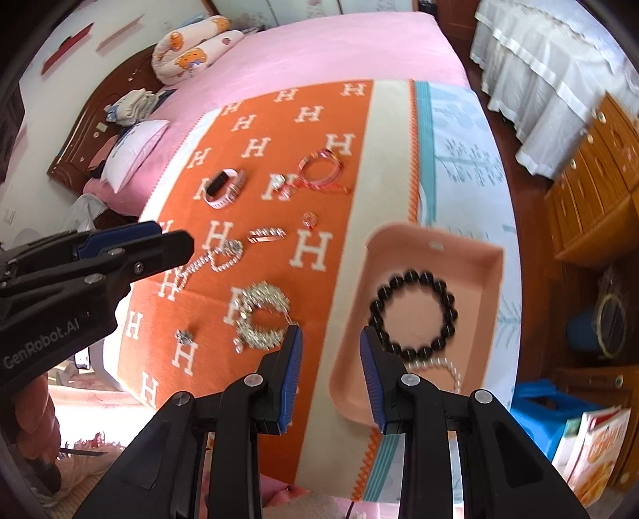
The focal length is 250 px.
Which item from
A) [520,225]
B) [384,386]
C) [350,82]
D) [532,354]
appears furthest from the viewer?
[520,225]

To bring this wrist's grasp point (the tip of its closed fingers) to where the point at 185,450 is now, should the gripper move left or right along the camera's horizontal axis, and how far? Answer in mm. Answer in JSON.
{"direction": "left", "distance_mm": 43}

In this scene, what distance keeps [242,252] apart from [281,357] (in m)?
0.243

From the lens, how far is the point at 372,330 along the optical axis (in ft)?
0.381

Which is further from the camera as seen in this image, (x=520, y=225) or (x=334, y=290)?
(x=520, y=225)

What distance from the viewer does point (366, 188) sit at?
296 millimetres

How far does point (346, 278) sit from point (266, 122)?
14.05 inches

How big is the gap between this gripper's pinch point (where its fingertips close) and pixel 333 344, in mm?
122

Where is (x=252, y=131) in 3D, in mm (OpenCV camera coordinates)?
(-151, -279, 401)

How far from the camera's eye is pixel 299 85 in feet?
2.148

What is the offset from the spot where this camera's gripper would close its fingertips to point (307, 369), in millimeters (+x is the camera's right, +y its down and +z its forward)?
(-25, 63, 114)

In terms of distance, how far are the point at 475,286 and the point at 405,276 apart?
0.081 m

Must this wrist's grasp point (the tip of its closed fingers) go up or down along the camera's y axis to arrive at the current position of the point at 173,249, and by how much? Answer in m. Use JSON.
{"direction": "up", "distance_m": 0.049}

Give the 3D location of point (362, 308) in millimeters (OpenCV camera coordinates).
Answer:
(32, 33, 241)

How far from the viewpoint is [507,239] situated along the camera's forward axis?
0.237m

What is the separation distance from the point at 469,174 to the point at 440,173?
4.4cm

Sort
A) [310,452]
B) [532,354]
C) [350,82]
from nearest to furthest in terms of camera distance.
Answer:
[310,452], [350,82], [532,354]

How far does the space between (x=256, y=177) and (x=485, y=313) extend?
358mm

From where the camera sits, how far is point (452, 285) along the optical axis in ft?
0.771

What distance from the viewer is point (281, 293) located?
268 mm

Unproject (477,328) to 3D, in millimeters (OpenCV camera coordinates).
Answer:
(149, 54, 210)

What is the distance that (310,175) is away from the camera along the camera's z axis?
0.324 meters

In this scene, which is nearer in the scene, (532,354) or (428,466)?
(428,466)

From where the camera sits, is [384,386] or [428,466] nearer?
[428,466]

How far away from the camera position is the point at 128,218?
105.9 cm

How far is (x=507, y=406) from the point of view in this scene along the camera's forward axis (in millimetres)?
181

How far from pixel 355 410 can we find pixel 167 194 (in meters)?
0.508
